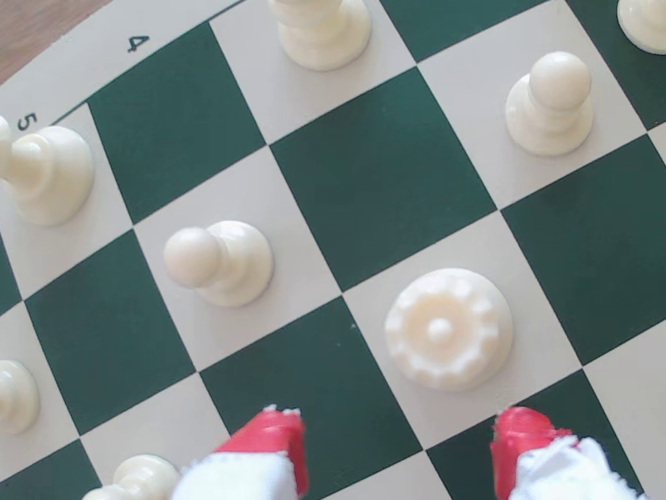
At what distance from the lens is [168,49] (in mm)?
182

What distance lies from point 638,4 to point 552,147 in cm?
3.9

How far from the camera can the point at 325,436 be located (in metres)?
0.164

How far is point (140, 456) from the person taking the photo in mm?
169

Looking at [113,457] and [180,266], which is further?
[113,457]

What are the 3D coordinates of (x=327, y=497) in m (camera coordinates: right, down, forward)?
(-0.002, 0.054, 0.163)

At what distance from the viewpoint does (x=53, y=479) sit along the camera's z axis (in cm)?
17.7

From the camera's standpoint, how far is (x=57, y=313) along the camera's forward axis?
0.180m

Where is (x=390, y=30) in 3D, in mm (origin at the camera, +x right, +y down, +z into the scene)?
(12, -50, 171)

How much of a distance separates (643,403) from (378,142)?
0.263 feet

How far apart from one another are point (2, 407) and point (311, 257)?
8.6 cm

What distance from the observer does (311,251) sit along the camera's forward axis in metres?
0.169

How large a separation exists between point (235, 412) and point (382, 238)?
0.050 metres

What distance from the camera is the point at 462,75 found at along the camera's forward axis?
0.547 ft

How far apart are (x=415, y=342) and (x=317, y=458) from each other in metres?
0.063

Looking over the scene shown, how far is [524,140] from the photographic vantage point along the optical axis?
15.9cm

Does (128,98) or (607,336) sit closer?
(607,336)

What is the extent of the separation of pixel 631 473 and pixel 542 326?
0.124 ft

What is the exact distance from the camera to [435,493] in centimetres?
15.8

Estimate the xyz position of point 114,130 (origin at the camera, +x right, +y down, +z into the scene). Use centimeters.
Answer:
(-5.5, -3.0, 18.2)
